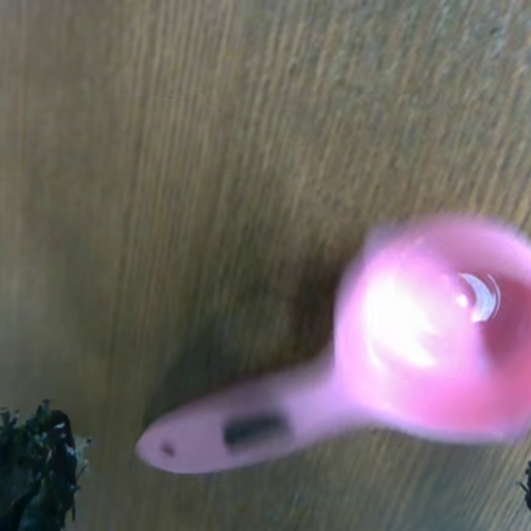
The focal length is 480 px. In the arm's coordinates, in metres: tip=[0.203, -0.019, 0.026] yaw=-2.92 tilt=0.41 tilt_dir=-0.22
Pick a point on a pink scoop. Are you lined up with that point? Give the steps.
Pink scoop: pixel (450, 366)
Going straight down, the gripper lands at: (357, 367)
Error right in the image ≈ 0.024 m
Error up in the image ≈ 0.006 m
Image right, in the arm's axes = (cos(yaw), sin(yaw)) = (cos(-2.92), sin(-2.92)) = (-0.976, -0.220)
Image up, in the arm's axes = (-sin(yaw), cos(yaw)) = (0.220, -0.976)
Move = error right · image right + error up · image up = 0.024 · (-0.976, -0.220) + 0.006 · (0.220, -0.976) = (-0.022, -0.011) m
New position = tip + move = (0.203, -0.019) + (-0.022, -0.011) = (0.181, -0.030) m
Distance to move = √((-0.022)² + (-0.011)²) = 0.025 m
Lined up (within 0.02 m)? 0.025 ≥ 0.02, so no
